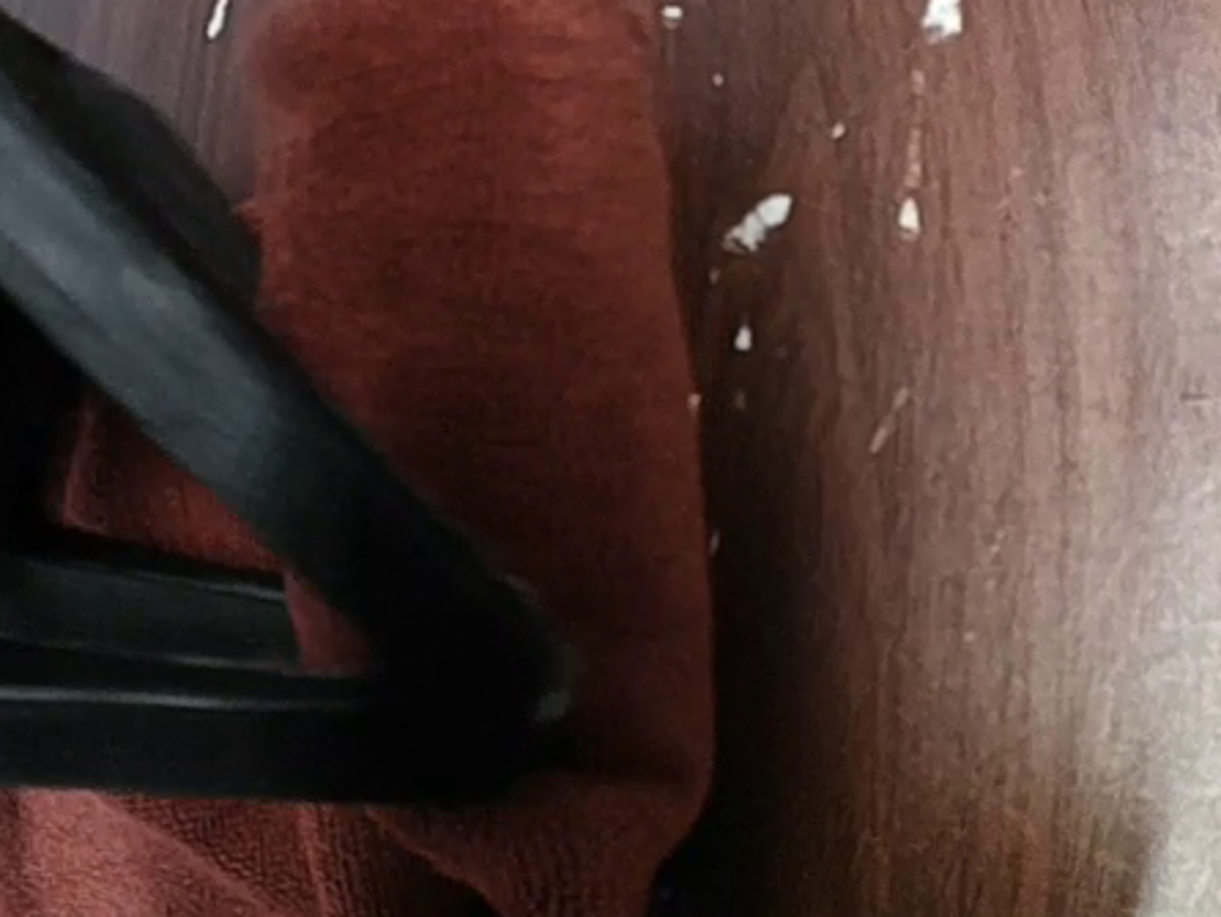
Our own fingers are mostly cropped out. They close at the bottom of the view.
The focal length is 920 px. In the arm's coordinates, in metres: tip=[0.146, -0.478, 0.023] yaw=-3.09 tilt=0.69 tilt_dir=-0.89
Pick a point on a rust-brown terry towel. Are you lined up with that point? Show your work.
Rust-brown terry towel: pixel (464, 203)
Going straight down, the gripper lands at: (615, 858)
Offset right in the image ≈ -0.004 m
Offset up in the image ≈ 0.072 m
Image right, in the arm's axes = (cos(yaw), sin(yaw)) = (cos(-3.09), sin(-3.09)) = (-0.999, -0.052)
Image up, in the arm's axes = (-sin(yaw), cos(yaw)) = (0.052, -0.999)
Move = offset right × image right + offset up × image up = -0.004 × (-0.999, -0.052) + 0.072 × (0.052, -0.999) = (0.008, -0.072) m
Goal = tip + move = (0.146, -0.478) + (0.008, -0.072) = (0.154, -0.550) m
Length of the move = √(0.008² + (-0.072)²) = 0.072 m
Lined up (within 0.02 m)? 0.072 ≥ 0.02, so no
